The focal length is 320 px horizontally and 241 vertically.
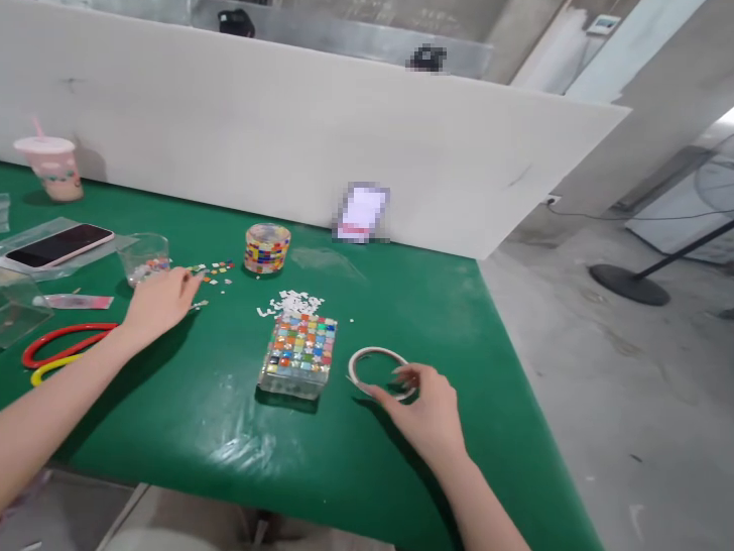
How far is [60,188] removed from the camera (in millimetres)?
496

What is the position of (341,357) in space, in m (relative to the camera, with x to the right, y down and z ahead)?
(-0.040, 0.149, 0.464)

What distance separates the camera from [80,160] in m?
0.56

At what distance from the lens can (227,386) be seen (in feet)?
1.24

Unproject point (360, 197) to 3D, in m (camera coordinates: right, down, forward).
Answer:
(-0.015, -0.207, 0.622)

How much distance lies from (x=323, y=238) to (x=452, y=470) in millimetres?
505

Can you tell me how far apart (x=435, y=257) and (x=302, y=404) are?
0.49 metres

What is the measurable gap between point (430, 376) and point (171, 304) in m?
0.32

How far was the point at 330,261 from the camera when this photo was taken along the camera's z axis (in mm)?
628

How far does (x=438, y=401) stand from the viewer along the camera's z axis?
1.297 feet

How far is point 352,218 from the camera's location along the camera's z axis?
2.162 feet

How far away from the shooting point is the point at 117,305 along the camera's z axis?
1.331 feet

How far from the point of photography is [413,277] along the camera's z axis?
660 mm

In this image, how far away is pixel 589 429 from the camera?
1486 mm

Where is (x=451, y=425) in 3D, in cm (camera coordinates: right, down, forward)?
(8.3, 20.9, 38.9)
